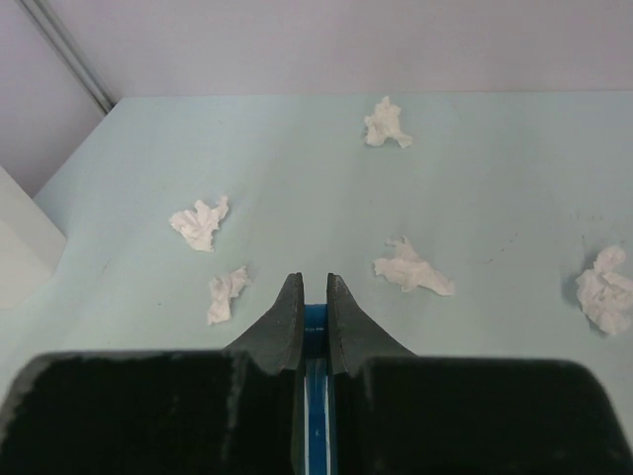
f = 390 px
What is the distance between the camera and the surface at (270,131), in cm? It's 63.3 cm away.
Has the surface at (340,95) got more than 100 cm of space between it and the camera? no
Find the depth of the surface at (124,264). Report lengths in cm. I'd say 52.4 cm.
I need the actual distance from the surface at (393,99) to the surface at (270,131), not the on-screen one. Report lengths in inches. I'd say 8.0 in.
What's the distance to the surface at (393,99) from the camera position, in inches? The depth is 24.2 in.
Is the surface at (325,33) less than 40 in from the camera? yes
